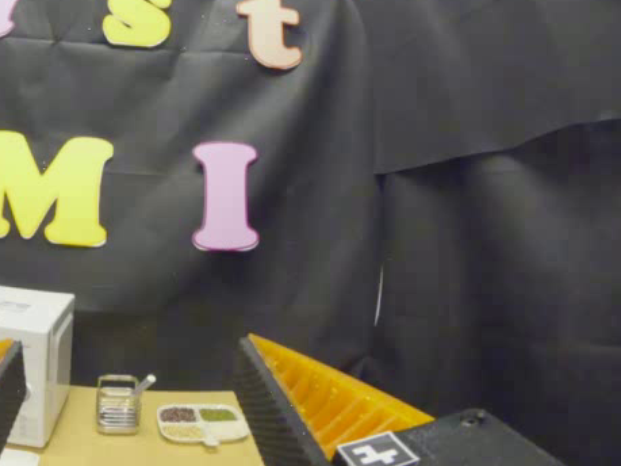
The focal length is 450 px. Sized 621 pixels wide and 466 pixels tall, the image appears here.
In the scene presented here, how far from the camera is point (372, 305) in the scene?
1186 mm

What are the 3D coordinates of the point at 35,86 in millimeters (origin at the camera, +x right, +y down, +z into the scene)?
(-691, -436, 887)

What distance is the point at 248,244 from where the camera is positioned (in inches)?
42.38

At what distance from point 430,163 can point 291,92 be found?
1.440ft

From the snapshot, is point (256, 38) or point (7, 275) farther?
point (256, 38)

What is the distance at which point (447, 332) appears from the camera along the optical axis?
96.2 centimetres

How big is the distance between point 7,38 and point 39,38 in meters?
0.096

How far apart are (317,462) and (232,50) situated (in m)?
1.210

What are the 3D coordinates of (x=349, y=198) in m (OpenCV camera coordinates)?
(0.108, -0.100, 1.166)

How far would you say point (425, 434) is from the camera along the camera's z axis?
0.096 m

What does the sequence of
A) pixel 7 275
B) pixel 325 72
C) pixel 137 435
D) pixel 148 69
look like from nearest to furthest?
pixel 137 435 → pixel 7 275 → pixel 148 69 → pixel 325 72

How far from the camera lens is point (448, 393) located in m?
0.917

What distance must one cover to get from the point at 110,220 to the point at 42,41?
0.603 meters

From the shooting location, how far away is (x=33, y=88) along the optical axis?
88.3 cm

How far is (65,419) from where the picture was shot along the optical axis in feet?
2.068

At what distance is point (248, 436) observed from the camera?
2.321 ft

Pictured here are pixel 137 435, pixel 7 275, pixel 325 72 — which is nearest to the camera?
pixel 137 435

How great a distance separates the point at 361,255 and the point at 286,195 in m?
0.276

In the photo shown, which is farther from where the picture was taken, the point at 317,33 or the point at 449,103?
the point at 317,33

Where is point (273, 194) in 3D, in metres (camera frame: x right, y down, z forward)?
(-0.094, -0.112, 1.113)

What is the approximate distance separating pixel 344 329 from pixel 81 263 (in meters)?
0.714

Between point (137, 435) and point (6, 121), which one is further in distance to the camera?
point (6, 121)

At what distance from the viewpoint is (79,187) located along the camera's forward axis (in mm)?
928
